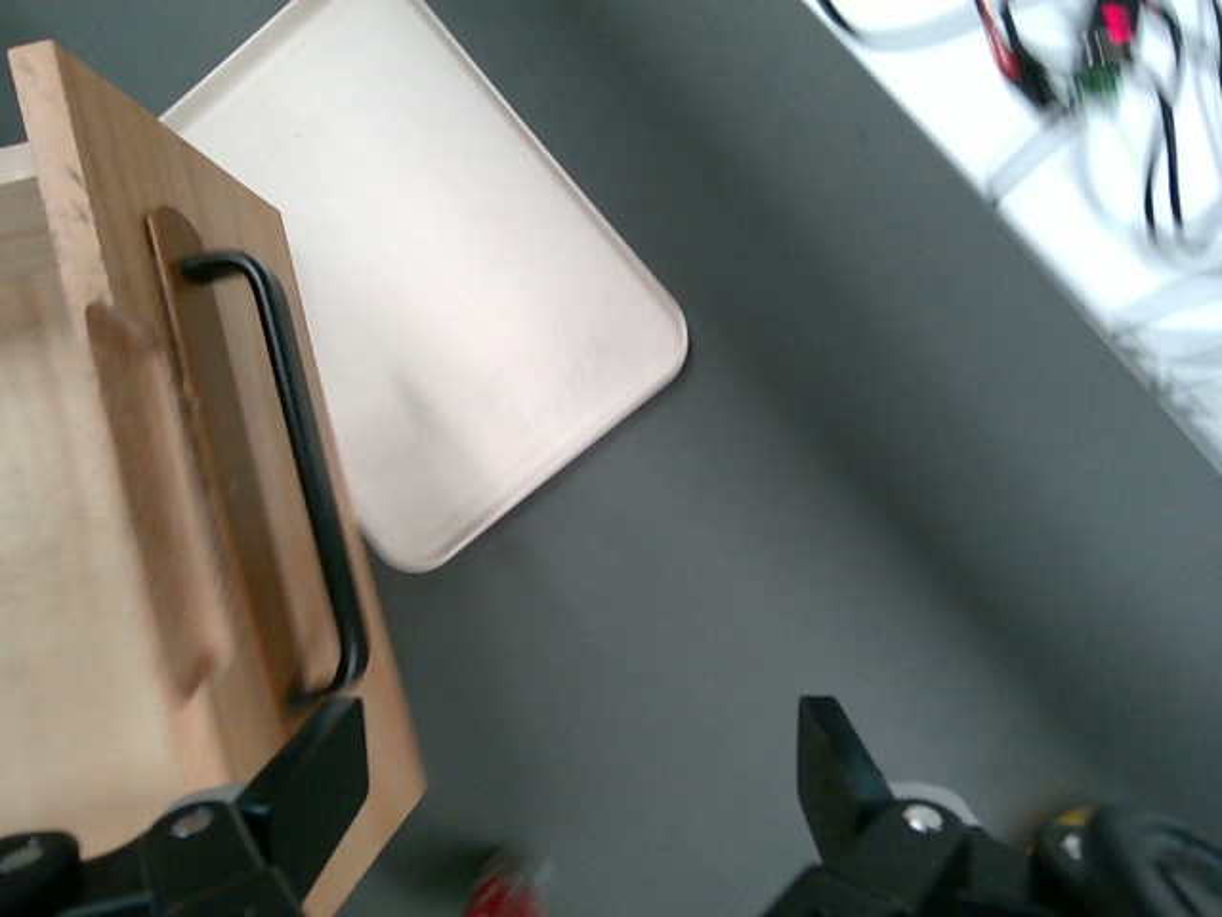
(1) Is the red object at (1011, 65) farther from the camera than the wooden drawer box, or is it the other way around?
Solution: the red object
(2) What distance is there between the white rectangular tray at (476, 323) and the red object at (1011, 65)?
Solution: approximately 40.9 cm
